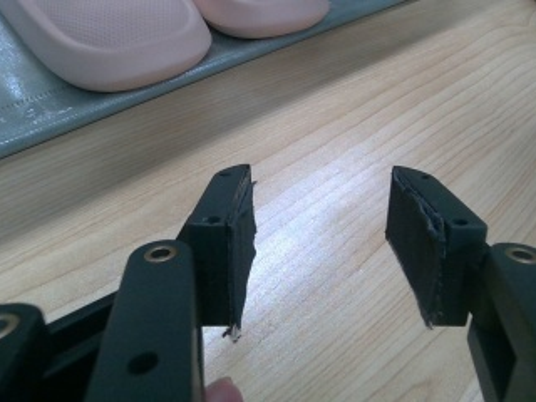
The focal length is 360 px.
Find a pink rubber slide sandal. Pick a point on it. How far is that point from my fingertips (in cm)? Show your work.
Where the fingertips would meet: pixel (314, 185), depth ≈ 10.8 cm
Pink rubber slide sandal: pixel (114, 46), depth ≈ 17.5 cm
Ahead = object depth − fingertip depth = 17.5 − 10.8 = 6.7 cm
Right of the fingertips ≈ -9.4 cm
Down from the fingertips ≈ -7.1 cm
Total distance = √(ahead² + right² + down²) = √(6.7² + (-9.4)² + (-7.1)²) = 13.6 cm
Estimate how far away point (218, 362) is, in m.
0.14
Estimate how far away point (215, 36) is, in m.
0.23
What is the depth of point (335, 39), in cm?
26.9
